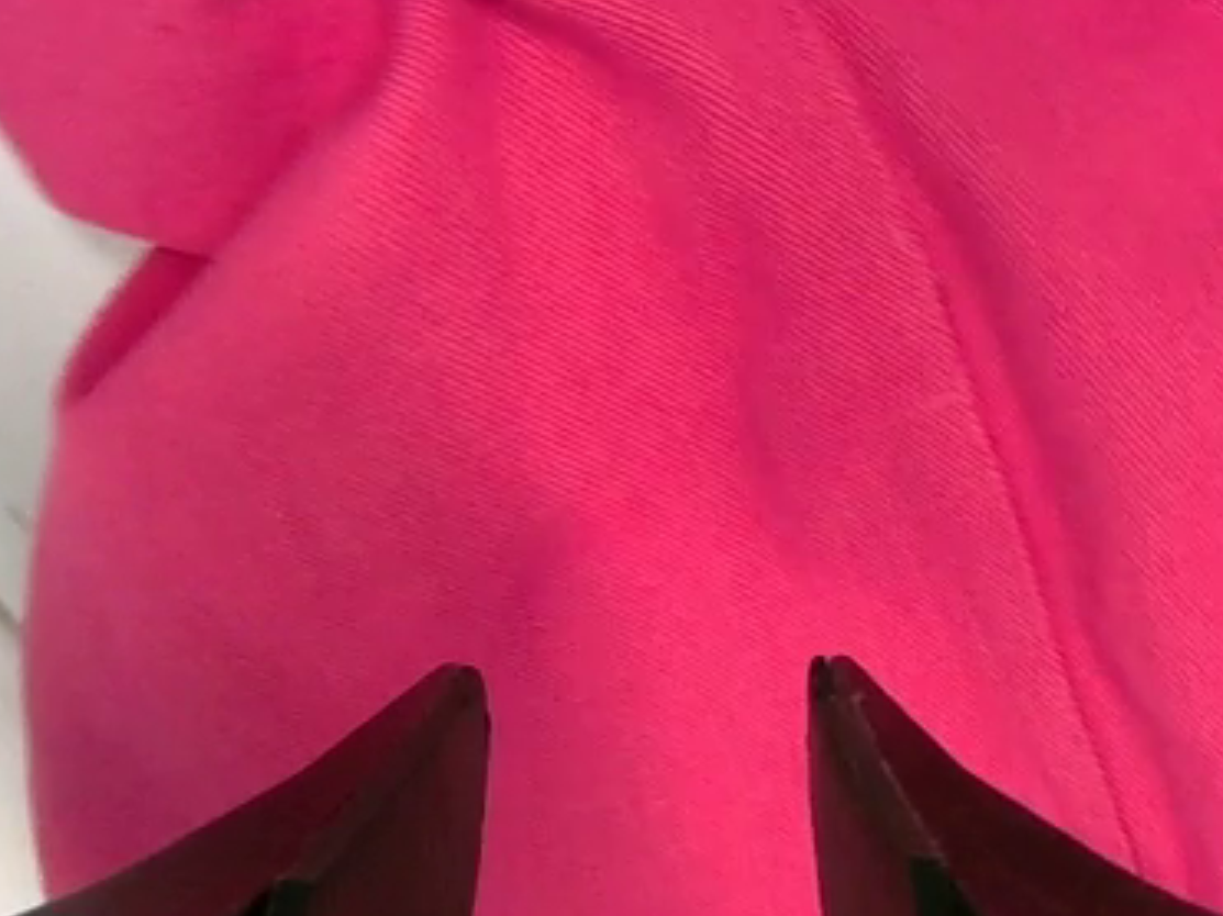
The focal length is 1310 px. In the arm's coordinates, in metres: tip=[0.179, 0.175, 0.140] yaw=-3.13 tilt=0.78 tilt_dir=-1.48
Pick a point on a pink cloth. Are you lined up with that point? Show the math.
Pink cloth: pixel (1069, 222)
Where the gripper would land if lowered straight down: (707, 580)
Offset right in the image ≈ 0.063 m
Offset up in the image ≈ 0.061 m
Image right, in the arm's axes = (cos(yaw), sin(yaw)) = (cos(-3.13), sin(-3.13)) = (-1.000, -0.012)
Image up, in the arm's axes = (-sin(yaw), cos(yaw)) = (0.012, -1.000)
Move = offset right × image right + offset up × image up = 0.063 × (-1.000, -0.012) + 0.061 × (0.012, -1.000) = (-0.062, -0.062) m
Target = tip + move = (0.179, 0.175) + (-0.062, -0.062) = (0.117, 0.113) m
Length of the move = √((-0.062)² + (-0.062)²) = 0.088 m
Lined up (within 0.02 m)? 0.088 ≥ 0.02, so no
